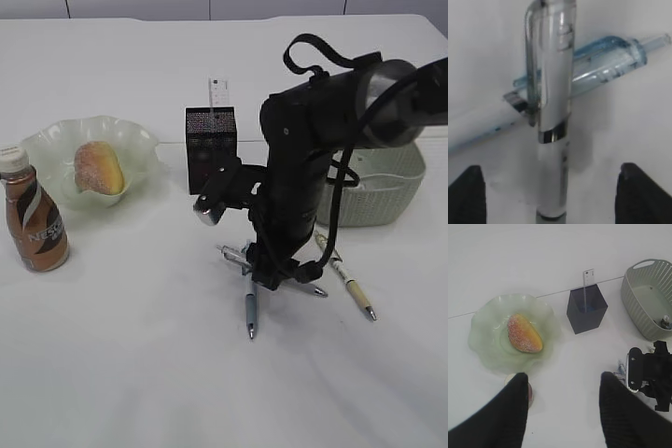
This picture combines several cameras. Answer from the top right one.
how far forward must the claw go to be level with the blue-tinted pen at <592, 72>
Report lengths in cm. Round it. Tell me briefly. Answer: Along the tool axis, the blue-tinted pen at <592, 72> sits beyond the tool tip by 2cm.
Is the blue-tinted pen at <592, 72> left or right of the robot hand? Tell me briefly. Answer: Horizontally, the blue-tinted pen at <592, 72> is offset from the gripper to the right.
